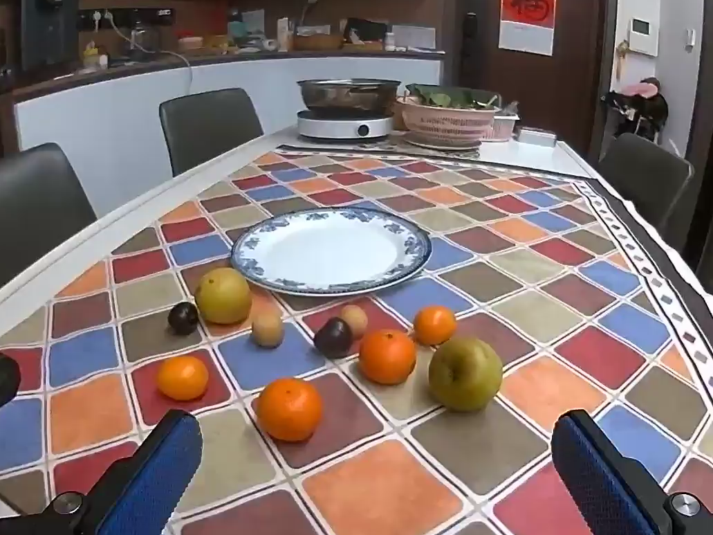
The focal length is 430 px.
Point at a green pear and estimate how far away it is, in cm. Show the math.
Location: (465, 369)
Opposite edges: (428, 374), (502, 374)
Span in pixels = 502 - 428 = 74 px
True span ~ 4.8 cm
Depth = focal length * true span / span in pixels = 430 * 4.8 / 74 = 27.9 cm
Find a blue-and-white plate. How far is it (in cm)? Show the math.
Location: (337, 250)
Opposite edges: (232, 251), (431, 251)
Span in pixels = 431 - 232 = 199 px
True span ~ 21.1 cm
Depth = focal length * true span / span in pixels = 430 * 21.1 / 199 = 45.6 cm
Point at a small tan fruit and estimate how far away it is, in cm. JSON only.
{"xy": [357, 320], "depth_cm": 32.9}
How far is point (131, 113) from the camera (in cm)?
110.5
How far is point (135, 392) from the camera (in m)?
0.268
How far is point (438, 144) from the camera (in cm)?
92.9
